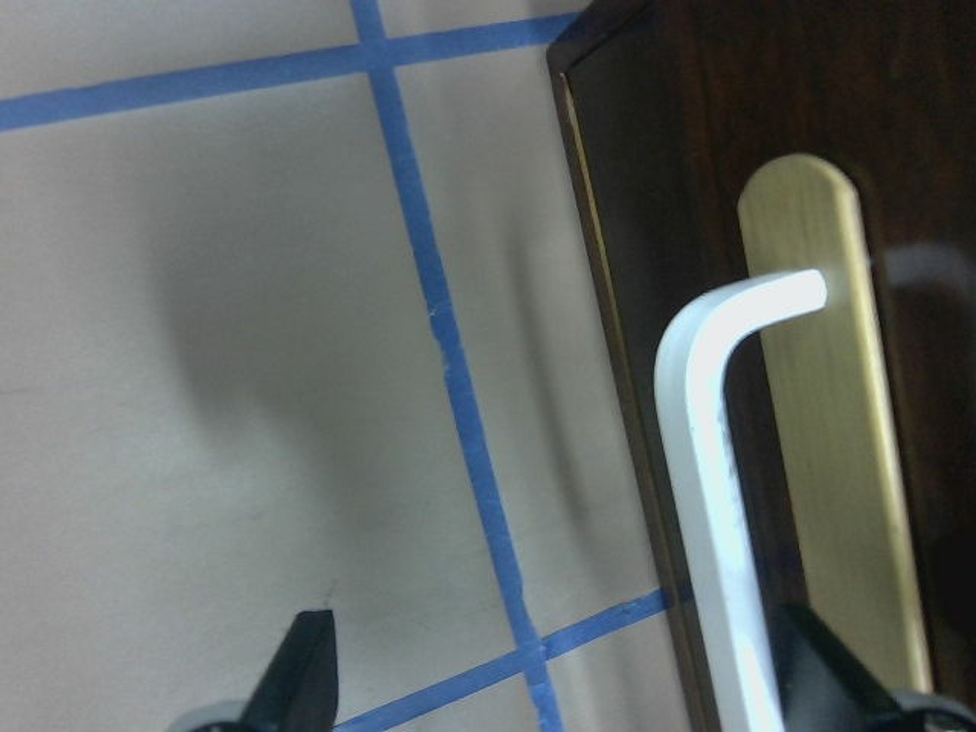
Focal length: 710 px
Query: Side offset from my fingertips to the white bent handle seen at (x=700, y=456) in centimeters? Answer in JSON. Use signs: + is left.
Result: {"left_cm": -3.1}
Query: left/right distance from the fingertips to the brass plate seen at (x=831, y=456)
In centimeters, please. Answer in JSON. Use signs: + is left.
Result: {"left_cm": -6.6}
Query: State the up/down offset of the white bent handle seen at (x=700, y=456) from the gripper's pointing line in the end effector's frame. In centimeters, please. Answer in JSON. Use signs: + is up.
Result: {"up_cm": 4.1}
